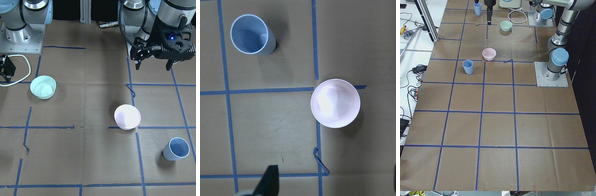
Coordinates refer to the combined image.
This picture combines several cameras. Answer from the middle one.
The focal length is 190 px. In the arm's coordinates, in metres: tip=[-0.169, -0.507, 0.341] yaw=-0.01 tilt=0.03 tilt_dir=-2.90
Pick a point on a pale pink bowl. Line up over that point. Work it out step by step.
Pale pink bowl: pixel (335, 103)
Spot straight below the gripper: (331, 106)
Gap right in the picture ≈ 0.011 m
Gap up in the picture ≈ 0.006 m
Picture right, in the arm's axes = (cos(yaw), sin(yaw)) = (cos(-0.01), sin(-0.01)) = (1.000, -0.010)
Picture up, in the arm's axes = (-sin(yaw), cos(yaw)) = (0.010, 1.000)
Move = gap right × picture right + gap up × picture up = 0.011 × (1.000, -0.010) + 0.006 × (0.010, 1.000) = (0.011, 0.006) m
Target = tip + move = (-0.169, -0.507) + (0.011, 0.006) = (-0.158, -0.501) m
Distance to move = √(0.011² + 0.006²) = 0.013 m
Lined up to begin with (within 0.02 m)? 0.013 < 0.02, so yes
